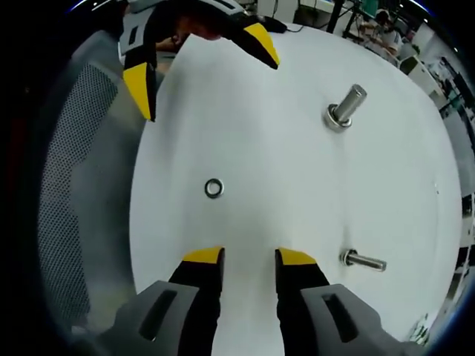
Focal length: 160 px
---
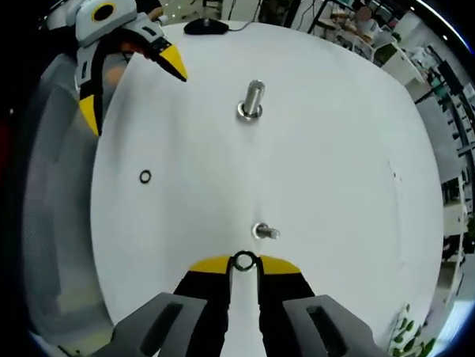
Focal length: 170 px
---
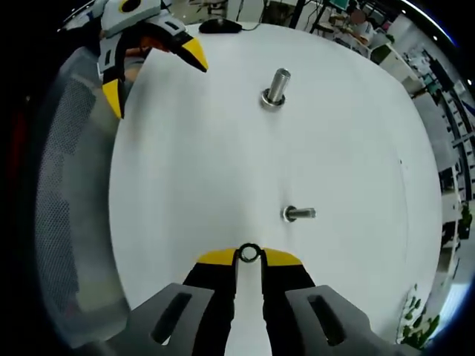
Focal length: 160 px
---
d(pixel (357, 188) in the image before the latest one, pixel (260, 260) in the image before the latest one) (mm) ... 233
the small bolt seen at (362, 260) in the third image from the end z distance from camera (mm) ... 101
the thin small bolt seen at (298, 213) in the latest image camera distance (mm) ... 150
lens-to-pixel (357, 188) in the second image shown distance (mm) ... 231
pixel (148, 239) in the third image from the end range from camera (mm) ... 138
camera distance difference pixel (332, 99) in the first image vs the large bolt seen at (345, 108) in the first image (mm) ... 49
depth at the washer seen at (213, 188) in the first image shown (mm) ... 150
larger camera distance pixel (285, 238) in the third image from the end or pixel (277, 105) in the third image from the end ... pixel (277, 105) in the third image from the end
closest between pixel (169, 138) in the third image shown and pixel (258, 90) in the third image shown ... pixel (169, 138) in the third image shown
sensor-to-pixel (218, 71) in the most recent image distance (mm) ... 223
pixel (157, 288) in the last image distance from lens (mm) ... 146
